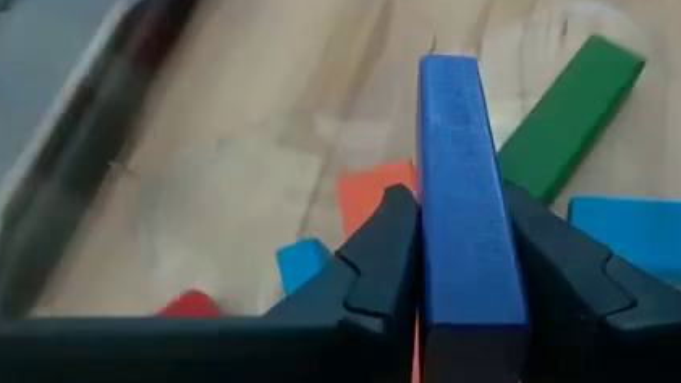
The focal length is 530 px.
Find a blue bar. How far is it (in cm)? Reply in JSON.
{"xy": [476, 315], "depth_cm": 7.0}
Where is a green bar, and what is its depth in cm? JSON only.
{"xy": [549, 144], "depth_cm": 19.0}
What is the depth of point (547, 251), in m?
0.075
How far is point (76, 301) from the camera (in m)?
0.203
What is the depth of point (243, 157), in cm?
22.3
